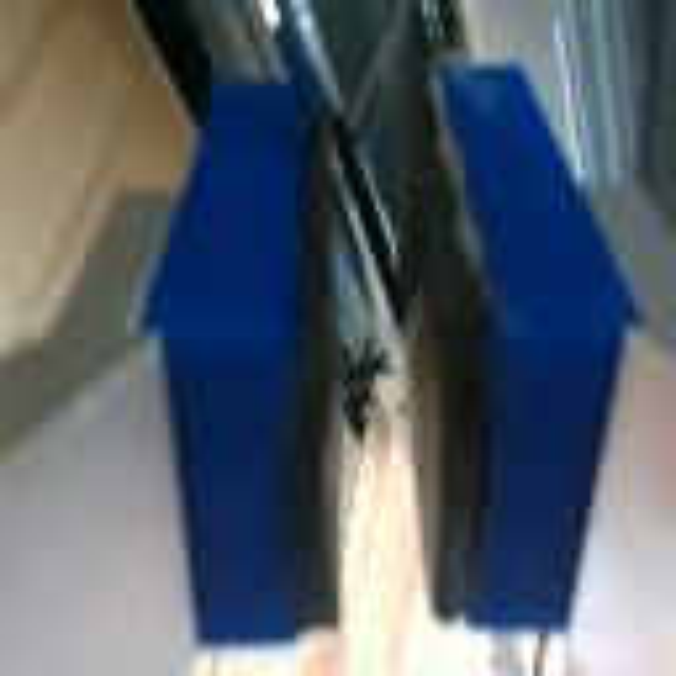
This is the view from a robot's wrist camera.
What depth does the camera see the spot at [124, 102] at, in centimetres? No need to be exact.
Roughly 18 centimetres from the viewpoint.

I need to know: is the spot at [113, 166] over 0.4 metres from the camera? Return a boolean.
False

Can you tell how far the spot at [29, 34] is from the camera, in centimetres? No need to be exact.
Its depth is about 16 centimetres.

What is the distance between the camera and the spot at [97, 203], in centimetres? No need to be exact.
17 centimetres or so.

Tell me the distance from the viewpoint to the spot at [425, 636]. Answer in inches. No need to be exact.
It's 13 inches away.

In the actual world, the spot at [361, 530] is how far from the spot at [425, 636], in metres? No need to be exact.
Best guess: 0.08 metres.

